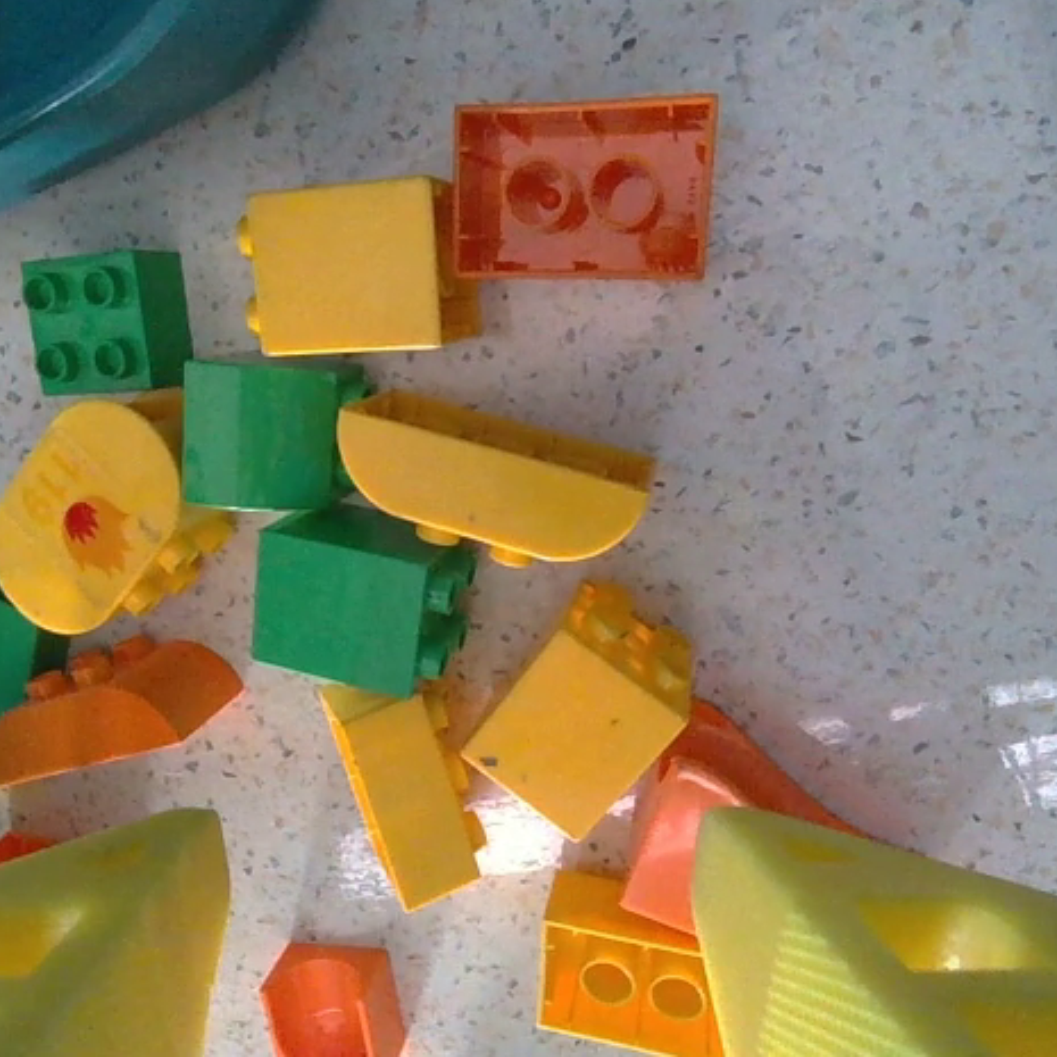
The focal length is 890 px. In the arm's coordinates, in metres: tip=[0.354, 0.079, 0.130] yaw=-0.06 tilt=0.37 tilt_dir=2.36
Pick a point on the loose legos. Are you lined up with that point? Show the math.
Loose legos: at (362, 589)
Going straight down, the gripper lands at: (599, 561)
Gap right in the image ≈ -0.045 m
Gap up in the image ≈ -0.001 m
Image right, in the arm's axes = (cos(yaw), sin(yaw)) = (cos(-0.06), sin(-0.06)) = (0.998, -0.060)
Image up, in the arm's axes = (-sin(yaw), cos(yaw)) = (0.060, 0.998)
Move = gap right · image right + gap up · image up = -0.045 · (0.998, -0.060) + (-0.001) · (0.060, 0.998) = (-0.045, 0.002) m
New position = tip + move = (0.354, 0.079) + (-0.045, 0.002) = (0.309, 0.081) m
Distance to move = √((-0.045)² + 0.002²) = 0.045 m
Lined up (within 0.02 m)? 0.045 ≥ 0.02, so no
